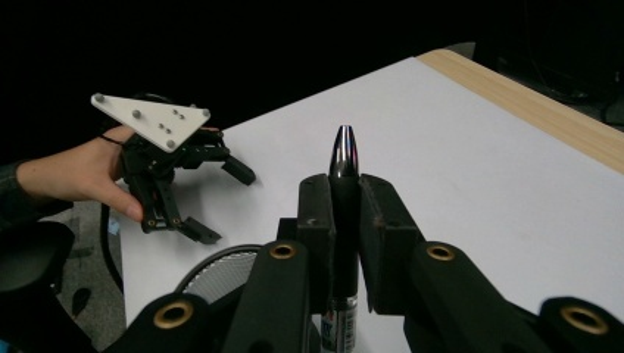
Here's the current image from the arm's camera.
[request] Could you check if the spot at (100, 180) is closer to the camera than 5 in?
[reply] no
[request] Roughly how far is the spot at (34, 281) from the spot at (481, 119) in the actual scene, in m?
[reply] They're about 0.545 m apart.
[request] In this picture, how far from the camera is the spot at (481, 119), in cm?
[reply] Its depth is about 41.9 cm.
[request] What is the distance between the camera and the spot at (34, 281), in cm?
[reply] 32.0 cm or so.
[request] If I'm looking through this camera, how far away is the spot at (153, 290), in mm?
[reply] Roughly 312 mm.
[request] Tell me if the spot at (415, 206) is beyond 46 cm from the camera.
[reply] no
